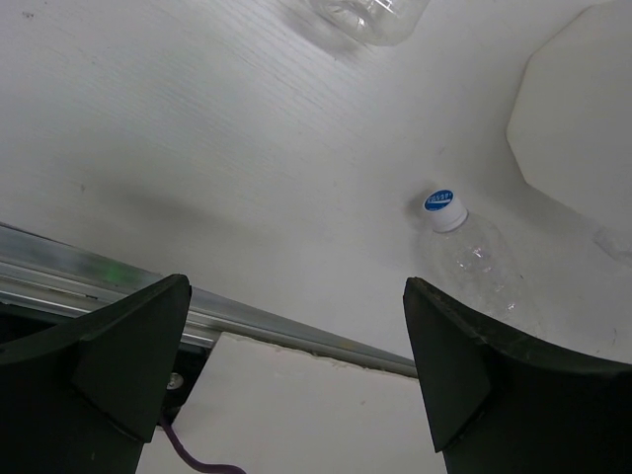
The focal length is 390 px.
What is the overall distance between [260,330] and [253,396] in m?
0.079

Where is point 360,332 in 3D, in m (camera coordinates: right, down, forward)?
(0.054, 0.094, 0.400)

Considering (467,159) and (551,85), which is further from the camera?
(467,159)

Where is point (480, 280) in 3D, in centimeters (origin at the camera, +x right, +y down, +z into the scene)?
(15.9, 3.7, 35.8)

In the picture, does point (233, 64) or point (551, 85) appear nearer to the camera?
point (233, 64)

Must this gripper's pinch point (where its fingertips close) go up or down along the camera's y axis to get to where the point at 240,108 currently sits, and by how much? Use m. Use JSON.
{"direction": "up", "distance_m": 0.111}

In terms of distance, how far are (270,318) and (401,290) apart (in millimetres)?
134

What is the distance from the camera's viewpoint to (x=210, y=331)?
13.89 inches

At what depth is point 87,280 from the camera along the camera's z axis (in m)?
0.311

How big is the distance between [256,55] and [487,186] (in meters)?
0.238

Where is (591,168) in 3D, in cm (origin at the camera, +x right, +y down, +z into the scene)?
(20.2, -5.2, 27.4)

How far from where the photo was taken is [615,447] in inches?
2.01

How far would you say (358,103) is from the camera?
296mm

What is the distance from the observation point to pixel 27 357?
0.070 m

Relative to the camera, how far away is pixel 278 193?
1.018 ft

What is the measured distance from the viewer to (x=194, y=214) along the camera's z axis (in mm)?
299

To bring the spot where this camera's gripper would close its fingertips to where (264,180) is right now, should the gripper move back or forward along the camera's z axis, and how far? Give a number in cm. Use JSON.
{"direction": "forward", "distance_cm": 15.3}

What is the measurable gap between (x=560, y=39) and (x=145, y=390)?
37.5 cm

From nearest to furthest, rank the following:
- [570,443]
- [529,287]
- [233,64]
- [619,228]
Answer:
1. [570,443]
2. [233,64]
3. [619,228]
4. [529,287]

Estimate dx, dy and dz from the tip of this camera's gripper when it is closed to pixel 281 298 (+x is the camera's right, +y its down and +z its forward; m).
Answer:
(-0.019, 0.036, 0.206)

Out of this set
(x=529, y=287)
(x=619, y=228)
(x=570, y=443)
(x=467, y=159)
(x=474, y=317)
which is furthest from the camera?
(x=529, y=287)

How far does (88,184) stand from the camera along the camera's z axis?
0.269 meters

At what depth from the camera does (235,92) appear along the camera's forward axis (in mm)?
269

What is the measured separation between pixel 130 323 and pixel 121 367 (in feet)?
0.037

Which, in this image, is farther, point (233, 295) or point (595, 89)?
point (233, 295)

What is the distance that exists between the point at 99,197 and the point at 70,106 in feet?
0.204

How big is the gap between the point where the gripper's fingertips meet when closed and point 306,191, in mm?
176
